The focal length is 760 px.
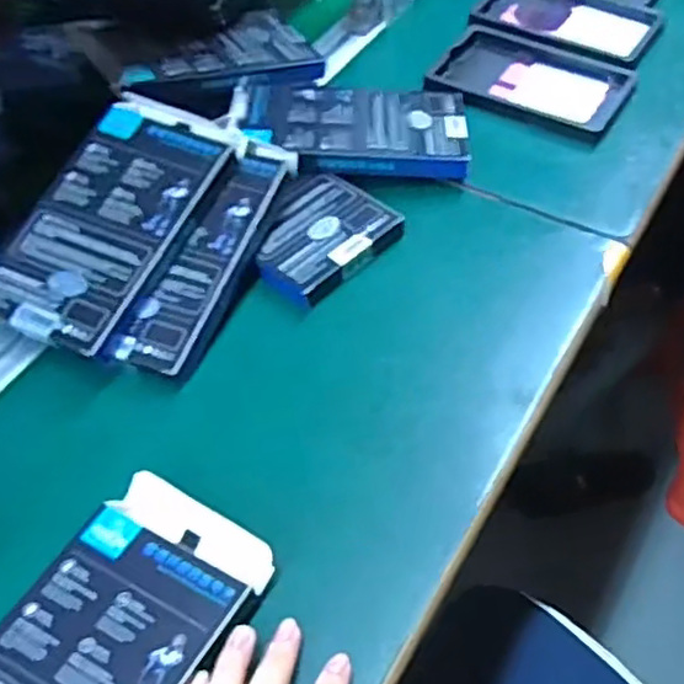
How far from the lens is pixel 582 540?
112.6 cm

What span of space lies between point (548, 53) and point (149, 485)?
19.82 inches

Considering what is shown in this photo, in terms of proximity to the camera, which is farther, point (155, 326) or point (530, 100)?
point (530, 100)

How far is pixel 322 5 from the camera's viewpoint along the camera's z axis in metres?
0.770

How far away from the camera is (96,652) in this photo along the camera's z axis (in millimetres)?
371

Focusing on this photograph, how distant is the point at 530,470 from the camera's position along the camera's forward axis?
3.791 ft

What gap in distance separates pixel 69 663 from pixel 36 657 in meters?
0.017

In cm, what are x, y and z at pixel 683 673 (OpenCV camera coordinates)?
(53.1, 51.8, 107.5)

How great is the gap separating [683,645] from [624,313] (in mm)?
579

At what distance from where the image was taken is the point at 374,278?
0.568 m

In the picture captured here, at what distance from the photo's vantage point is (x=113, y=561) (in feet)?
1.310

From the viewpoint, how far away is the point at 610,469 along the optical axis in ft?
3.702

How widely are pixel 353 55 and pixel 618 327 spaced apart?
82.0 centimetres

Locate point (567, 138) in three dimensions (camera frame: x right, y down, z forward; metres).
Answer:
(0.183, -0.161, 0.607)

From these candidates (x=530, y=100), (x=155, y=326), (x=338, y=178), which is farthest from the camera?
(x=530, y=100)

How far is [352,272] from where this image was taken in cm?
53.4

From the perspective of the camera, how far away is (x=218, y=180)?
0.532 metres

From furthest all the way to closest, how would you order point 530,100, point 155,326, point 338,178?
point 530,100, point 338,178, point 155,326

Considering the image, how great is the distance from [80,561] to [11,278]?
0.641ft

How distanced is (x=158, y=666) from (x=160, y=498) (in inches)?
3.53

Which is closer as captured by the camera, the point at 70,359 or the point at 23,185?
the point at 70,359

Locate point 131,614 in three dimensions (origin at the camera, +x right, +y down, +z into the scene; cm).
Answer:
(-9.9, 13.4, 38.2)
